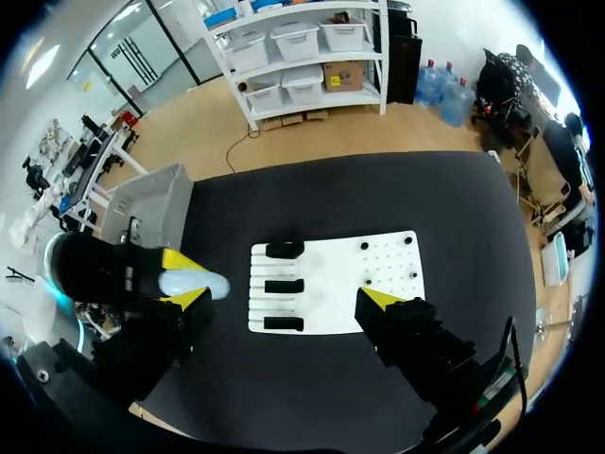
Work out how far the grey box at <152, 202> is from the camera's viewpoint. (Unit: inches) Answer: 20.2 inches
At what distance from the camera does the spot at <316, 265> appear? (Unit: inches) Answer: 12.7 inches
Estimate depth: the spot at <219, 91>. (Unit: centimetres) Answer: 227.4 centimetres
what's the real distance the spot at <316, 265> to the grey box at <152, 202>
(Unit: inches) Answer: 20.6 inches
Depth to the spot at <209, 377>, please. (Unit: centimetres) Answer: 27.4 centimetres
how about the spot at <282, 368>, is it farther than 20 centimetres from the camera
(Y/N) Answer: Y
